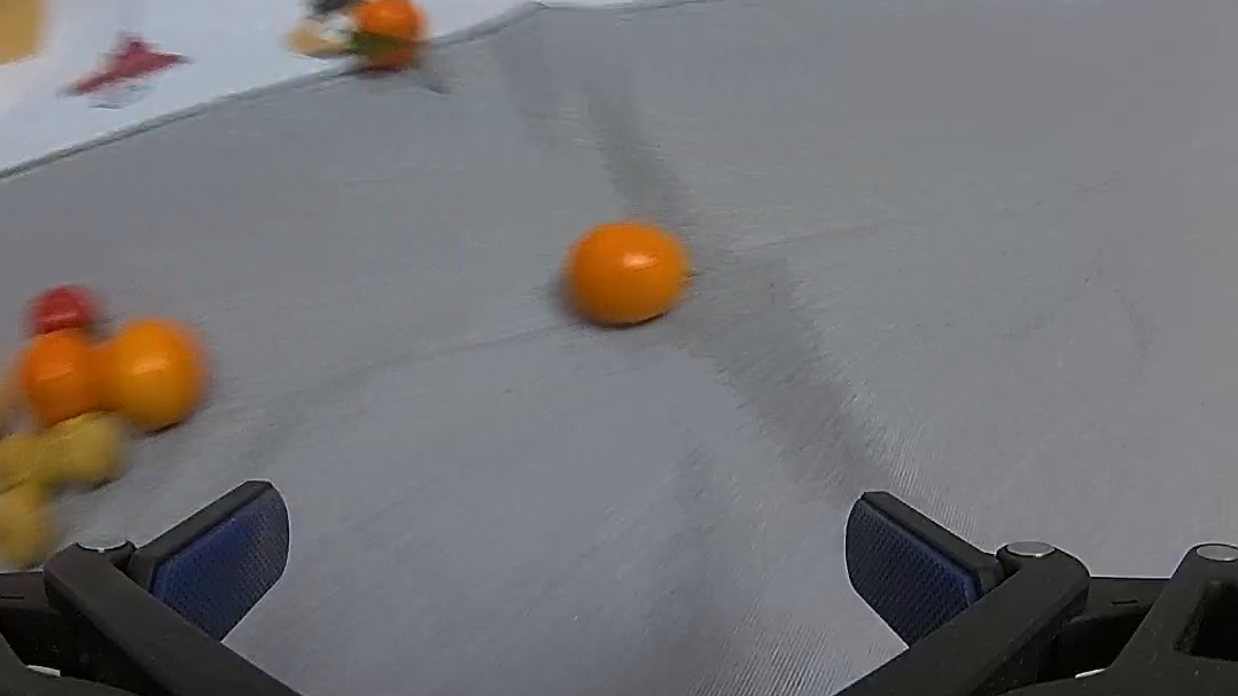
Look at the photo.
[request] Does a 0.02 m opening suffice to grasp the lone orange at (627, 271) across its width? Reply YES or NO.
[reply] NO
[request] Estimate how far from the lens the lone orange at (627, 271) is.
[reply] The lone orange at (627, 271) sits about 0.295 m away.
